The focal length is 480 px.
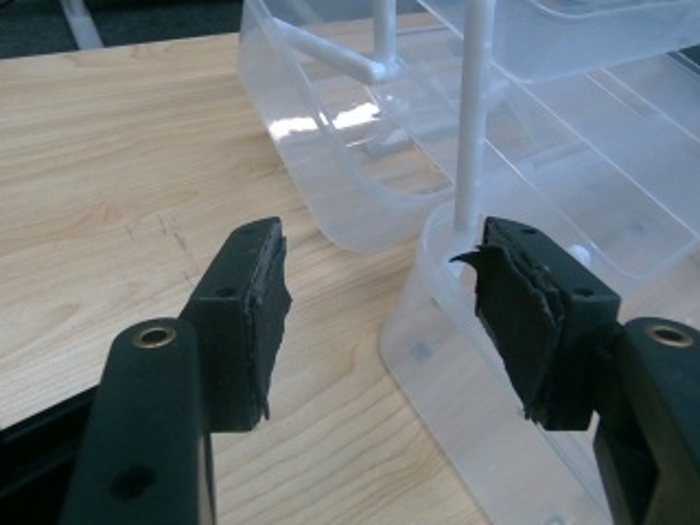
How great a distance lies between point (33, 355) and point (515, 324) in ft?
0.845

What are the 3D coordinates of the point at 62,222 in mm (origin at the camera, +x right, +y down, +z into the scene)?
(-183, -26, 301)

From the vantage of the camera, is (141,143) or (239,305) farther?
(141,143)

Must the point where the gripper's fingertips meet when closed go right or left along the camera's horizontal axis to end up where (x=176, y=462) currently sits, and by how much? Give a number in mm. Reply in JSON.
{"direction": "left", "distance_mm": 29}

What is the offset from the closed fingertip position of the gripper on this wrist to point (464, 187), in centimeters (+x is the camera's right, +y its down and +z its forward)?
(3.8, -3.3, 8.5)

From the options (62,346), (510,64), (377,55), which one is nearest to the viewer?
(510,64)

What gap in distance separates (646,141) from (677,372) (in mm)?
251

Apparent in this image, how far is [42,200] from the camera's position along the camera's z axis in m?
0.307

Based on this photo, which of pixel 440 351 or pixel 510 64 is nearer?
pixel 510 64

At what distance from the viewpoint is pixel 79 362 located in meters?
0.253

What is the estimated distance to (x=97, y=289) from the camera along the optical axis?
27.9cm

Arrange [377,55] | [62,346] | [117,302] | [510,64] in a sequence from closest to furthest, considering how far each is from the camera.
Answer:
[510,64]
[377,55]
[62,346]
[117,302]

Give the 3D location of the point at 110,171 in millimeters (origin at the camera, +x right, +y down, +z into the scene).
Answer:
(-168, -64, 332)

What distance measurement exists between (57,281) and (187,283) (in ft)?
0.238

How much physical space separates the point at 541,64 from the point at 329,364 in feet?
0.626

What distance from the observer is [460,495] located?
0.828 feet

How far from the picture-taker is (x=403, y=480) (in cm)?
25.1

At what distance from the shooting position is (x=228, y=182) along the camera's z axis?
0.349 metres

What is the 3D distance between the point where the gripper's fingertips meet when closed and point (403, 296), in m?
0.143

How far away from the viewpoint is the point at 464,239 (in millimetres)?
206

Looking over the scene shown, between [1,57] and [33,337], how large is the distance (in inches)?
58.27

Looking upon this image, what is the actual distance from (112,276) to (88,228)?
0.042 metres

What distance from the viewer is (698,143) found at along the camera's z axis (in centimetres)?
27.4

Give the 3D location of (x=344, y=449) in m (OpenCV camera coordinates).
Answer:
(-0.003, 0.100, 0.254)

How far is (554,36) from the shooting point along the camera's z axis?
16.1cm

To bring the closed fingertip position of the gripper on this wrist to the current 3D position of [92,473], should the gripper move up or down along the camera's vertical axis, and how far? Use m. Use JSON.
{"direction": "down", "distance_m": 0.021}
